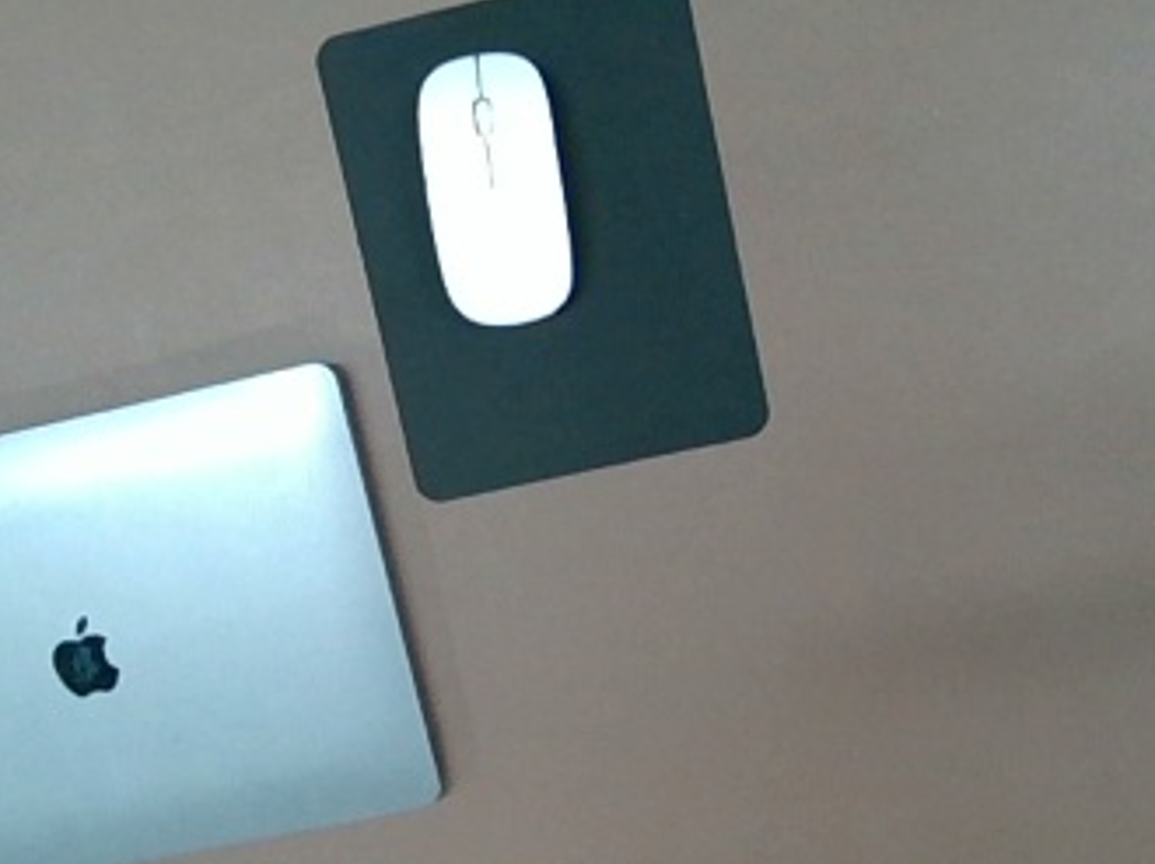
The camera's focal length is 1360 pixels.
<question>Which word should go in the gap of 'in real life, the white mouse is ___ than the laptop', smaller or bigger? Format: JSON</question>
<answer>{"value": "smaller"}</answer>
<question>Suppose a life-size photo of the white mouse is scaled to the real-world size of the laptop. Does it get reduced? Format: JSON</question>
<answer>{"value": "no"}</answer>
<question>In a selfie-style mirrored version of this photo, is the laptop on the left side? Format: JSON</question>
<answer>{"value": "no"}</answer>
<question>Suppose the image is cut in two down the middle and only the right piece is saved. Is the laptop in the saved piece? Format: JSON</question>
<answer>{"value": "no"}</answer>
